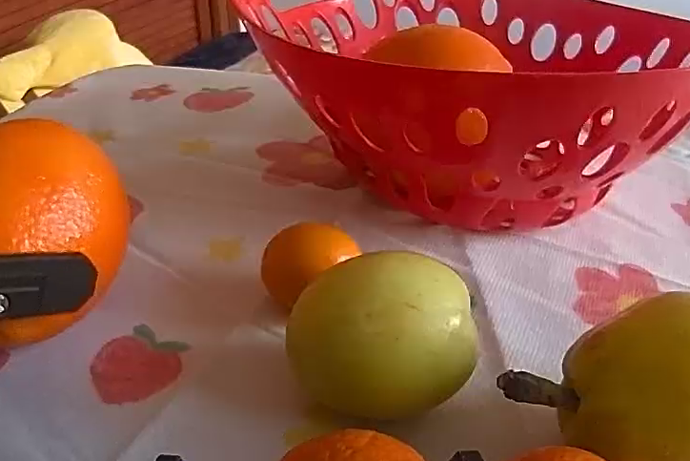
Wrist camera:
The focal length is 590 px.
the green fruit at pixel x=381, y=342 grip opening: 2.1 inches
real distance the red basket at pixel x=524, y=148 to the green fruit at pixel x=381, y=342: 3.6 inches
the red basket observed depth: 7.4 inches
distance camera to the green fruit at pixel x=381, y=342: 6.0 inches
